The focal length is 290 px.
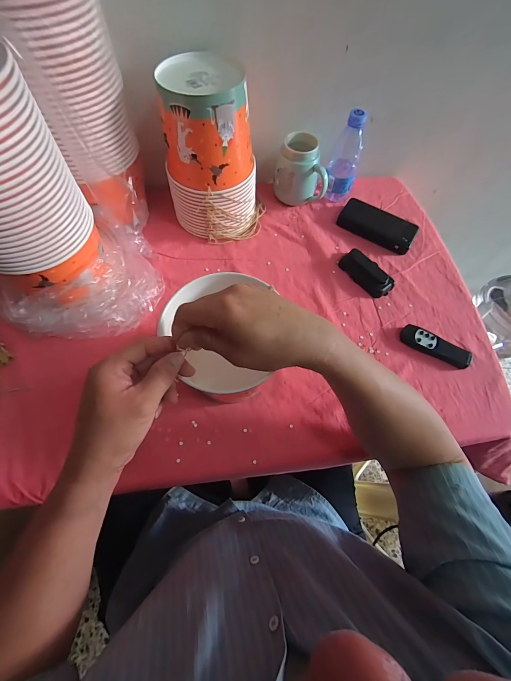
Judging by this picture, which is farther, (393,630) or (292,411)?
(292,411)

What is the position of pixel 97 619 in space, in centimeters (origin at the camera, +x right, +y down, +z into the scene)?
(-28.5, 50.5, 53.1)

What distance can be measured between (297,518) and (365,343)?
30.0 cm

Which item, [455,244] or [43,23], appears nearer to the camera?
[43,23]

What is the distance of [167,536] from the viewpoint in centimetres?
54.9

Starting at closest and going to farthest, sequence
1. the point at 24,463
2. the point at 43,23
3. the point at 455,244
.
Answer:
the point at 43,23
the point at 24,463
the point at 455,244

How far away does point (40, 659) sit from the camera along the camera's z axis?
278 millimetres

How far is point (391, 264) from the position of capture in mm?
588

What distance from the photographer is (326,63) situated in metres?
0.499

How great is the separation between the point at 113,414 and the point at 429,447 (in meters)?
0.337

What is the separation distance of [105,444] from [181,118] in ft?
1.459

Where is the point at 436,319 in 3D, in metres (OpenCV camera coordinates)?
(0.333, -0.039, 0.541)

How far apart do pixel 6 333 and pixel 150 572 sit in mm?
483

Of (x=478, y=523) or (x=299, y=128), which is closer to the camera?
(x=478, y=523)

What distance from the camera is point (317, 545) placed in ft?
1.198

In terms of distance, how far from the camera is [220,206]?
52.8cm

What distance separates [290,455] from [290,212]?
489 mm

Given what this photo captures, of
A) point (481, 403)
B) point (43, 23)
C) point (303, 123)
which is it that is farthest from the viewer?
point (303, 123)

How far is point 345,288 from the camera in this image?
557mm

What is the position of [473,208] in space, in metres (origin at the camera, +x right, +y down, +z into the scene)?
(0.926, -0.559, 1.247)

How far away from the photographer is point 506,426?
1.540 feet

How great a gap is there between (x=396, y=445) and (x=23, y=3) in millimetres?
602

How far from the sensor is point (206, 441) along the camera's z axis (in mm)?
435
